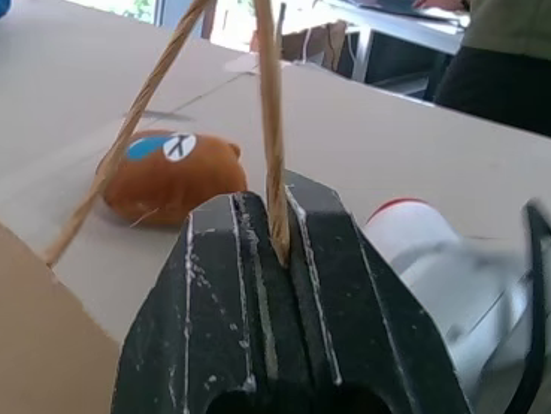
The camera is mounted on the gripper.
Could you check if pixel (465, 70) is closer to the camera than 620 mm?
no
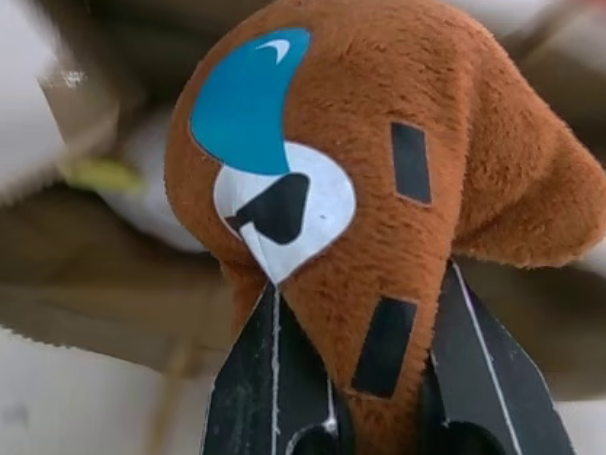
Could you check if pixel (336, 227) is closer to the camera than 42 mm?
no
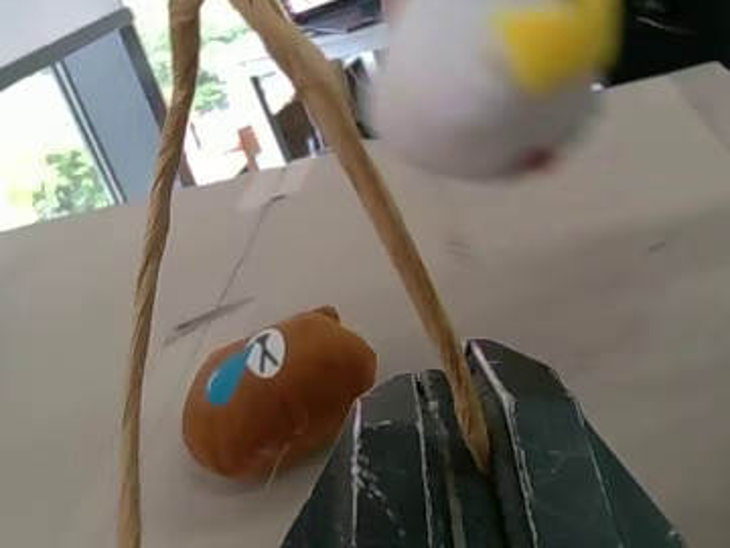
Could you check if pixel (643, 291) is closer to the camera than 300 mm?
no
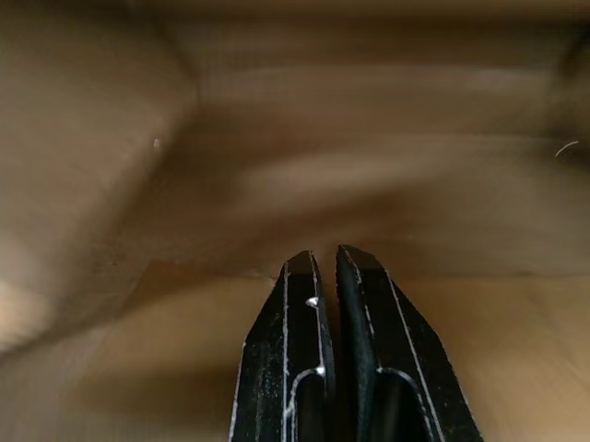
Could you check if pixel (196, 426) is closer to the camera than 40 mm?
no
